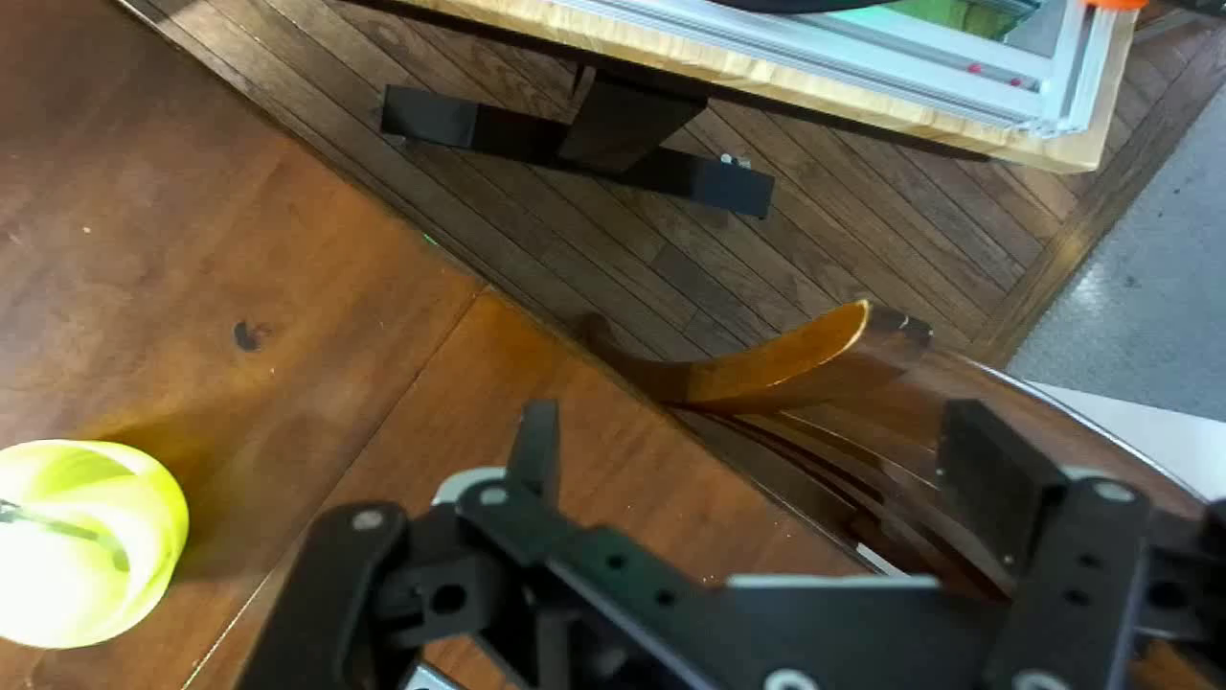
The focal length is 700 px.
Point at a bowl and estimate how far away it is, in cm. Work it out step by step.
Location: (171, 536)
Opposite edges: (94, 441), (94, 644)
Apparent size = 644 - 441 = 203 px
Actual size ≈ 11.0 cm
Distance from the camera = focal length · actual size / apparent size = 700 · 11.0 / 203 = 37.9 cm
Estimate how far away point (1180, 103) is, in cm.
146.1
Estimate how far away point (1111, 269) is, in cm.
146.6
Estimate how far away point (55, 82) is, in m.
0.410
